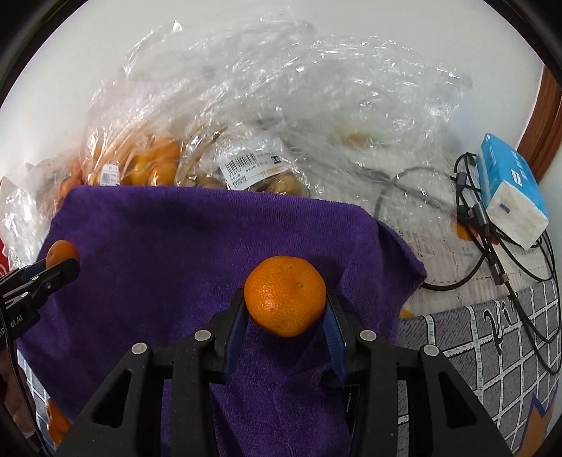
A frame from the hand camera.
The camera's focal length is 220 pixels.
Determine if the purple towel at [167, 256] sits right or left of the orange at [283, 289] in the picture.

left

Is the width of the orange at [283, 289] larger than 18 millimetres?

Yes

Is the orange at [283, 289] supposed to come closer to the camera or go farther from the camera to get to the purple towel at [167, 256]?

farther

